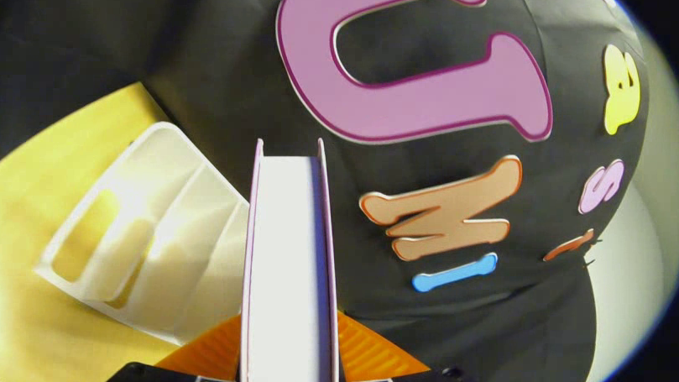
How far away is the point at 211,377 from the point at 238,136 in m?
0.397

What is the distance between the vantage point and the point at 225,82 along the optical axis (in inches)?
13.11

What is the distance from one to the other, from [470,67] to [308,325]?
0.313m

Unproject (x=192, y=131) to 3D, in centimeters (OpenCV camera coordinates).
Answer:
(-24.3, -11.7, 39.4)

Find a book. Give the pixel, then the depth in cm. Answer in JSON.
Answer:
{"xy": [288, 290], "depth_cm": 10.3}

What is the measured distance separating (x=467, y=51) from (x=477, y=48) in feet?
0.048

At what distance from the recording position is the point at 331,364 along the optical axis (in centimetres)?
8.3

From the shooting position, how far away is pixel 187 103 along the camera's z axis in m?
0.356

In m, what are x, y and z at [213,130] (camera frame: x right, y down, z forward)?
(-0.201, -0.114, 0.392)

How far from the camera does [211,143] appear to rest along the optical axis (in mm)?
411

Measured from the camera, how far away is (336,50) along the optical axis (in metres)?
0.286

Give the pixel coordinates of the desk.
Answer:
(1,290)

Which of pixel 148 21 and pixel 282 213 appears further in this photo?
pixel 148 21

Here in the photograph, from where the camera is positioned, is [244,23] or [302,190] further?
[244,23]

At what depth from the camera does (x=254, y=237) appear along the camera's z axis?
11.6 centimetres

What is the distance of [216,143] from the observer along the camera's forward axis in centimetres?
41.0

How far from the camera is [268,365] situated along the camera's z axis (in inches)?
3.19

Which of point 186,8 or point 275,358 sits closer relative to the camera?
point 275,358

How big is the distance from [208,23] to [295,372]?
1.353ft
